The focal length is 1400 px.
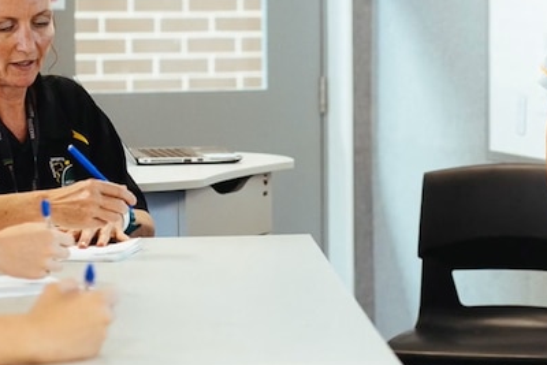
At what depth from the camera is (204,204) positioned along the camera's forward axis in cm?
369

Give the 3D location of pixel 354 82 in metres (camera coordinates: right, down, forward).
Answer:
(0.26, -0.32, 4.49)

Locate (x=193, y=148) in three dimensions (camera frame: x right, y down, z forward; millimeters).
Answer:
(-237, -101, 4182)

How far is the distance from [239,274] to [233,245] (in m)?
0.30

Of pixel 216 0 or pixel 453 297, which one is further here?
pixel 216 0

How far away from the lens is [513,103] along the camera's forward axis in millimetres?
3577

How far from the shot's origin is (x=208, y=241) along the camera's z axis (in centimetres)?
257

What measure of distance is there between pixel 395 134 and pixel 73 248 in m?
2.03

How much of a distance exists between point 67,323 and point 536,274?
6.79ft

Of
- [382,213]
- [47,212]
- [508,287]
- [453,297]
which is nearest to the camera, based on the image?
[47,212]

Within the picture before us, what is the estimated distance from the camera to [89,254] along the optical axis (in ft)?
7.78

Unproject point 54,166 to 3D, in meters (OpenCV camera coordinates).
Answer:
(-0.41, -0.03, 2.68)

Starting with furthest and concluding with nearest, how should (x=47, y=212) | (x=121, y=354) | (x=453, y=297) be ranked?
(x=453, y=297) → (x=47, y=212) → (x=121, y=354)

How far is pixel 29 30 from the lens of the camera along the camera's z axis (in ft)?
8.45

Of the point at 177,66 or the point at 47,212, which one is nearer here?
the point at 47,212

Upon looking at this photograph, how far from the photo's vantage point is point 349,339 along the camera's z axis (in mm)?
1724

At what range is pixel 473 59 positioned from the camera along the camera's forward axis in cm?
382

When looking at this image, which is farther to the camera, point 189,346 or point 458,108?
point 458,108

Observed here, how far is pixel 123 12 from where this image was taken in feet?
14.7

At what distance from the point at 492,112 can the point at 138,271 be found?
169 cm

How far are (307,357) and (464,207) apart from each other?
1.53 meters

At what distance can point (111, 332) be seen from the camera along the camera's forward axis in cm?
178

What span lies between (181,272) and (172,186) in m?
1.30
